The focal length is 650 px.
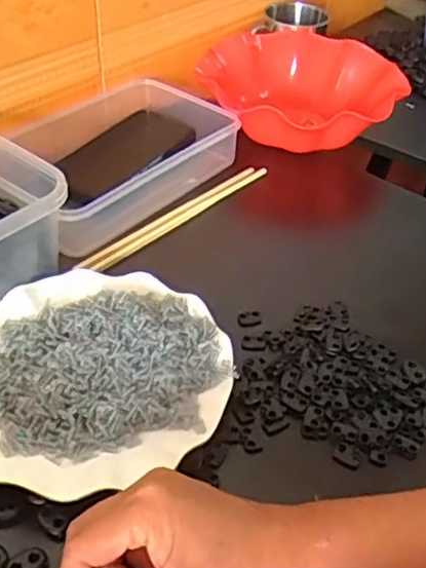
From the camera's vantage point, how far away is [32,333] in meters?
0.467

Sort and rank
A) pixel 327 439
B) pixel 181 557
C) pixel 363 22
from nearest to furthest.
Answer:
pixel 181 557 < pixel 327 439 < pixel 363 22

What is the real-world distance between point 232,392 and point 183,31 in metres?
0.474

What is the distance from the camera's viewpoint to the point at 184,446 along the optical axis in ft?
1.308

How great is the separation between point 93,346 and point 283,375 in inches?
5.25

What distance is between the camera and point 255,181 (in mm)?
664

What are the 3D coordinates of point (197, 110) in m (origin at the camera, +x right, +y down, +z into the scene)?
(-0.016, -0.187, 0.698)

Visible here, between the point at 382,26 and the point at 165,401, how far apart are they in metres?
0.796

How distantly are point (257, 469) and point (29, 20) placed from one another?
1.446 ft

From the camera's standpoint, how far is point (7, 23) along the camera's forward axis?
0.576m

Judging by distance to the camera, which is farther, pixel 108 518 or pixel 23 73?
pixel 23 73

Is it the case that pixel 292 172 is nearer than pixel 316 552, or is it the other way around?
pixel 316 552

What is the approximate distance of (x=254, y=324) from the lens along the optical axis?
0.505 metres

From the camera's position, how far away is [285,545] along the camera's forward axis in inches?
12.48

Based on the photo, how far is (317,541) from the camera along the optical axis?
0.319 metres

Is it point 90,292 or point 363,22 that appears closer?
point 90,292

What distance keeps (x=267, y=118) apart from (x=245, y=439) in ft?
1.165

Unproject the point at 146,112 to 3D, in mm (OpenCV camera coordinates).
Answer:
(-75, -193, 734)

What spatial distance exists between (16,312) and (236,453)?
191 mm

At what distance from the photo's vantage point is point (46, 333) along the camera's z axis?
46.7 cm

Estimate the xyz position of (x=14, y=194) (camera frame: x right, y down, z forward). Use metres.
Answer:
(-0.166, -0.075, 0.557)

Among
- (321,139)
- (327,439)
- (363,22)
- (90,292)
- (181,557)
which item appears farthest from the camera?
(363,22)

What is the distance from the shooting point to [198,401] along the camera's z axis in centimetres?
42.5
